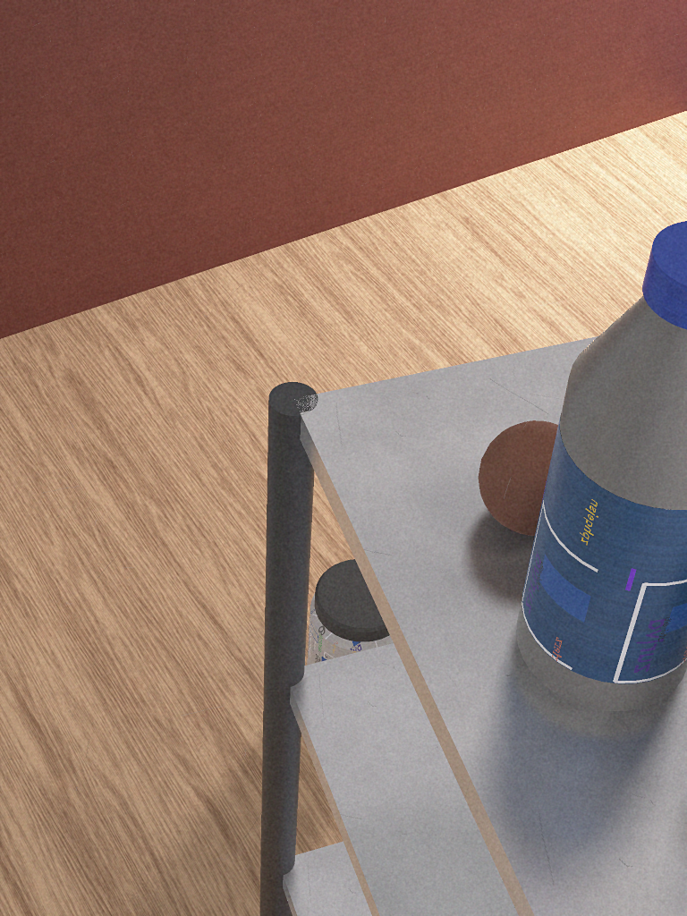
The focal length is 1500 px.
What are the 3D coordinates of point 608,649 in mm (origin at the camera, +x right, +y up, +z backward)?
(80, -58, -454)

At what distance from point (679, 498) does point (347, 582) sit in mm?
663

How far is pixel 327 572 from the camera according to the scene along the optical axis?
106.2 centimetres

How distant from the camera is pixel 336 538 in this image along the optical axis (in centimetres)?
123.2

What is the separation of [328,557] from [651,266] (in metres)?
0.850

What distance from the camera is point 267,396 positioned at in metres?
1.345

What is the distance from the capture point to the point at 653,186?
160.2 centimetres

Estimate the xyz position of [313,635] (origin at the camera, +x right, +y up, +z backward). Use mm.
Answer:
(-21, -126, -1063)

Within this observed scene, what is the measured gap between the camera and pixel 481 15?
144.3 cm

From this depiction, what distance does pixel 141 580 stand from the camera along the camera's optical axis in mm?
1190

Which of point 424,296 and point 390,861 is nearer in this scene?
point 390,861

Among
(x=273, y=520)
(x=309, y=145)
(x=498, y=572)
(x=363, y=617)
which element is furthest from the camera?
(x=309, y=145)

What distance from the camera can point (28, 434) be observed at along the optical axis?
1.298 metres

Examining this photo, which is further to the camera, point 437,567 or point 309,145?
point 309,145

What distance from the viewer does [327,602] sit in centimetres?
104.4

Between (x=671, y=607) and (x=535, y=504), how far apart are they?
0.074 metres

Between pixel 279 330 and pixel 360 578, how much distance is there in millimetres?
411

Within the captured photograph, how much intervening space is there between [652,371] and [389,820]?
314mm

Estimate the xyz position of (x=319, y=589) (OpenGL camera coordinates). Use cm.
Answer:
(-1.7, -9.3, -105.1)

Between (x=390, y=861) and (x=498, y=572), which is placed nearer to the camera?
(x=498, y=572)

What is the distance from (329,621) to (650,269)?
0.678 meters

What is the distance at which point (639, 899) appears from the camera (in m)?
0.430

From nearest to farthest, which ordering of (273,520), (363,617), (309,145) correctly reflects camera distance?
(273,520), (363,617), (309,145)
